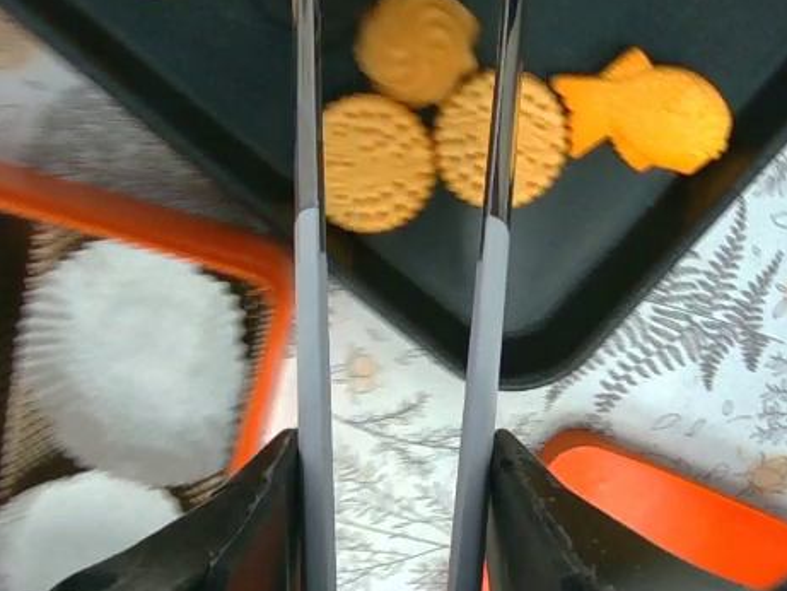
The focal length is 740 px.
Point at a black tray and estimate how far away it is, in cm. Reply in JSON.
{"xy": [763, 11], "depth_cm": 26.3}
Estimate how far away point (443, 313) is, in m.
0.287
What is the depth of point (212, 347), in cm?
28.8
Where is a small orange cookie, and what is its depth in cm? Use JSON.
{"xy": [376, 139], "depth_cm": 26.3}
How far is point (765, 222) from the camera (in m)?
0.286
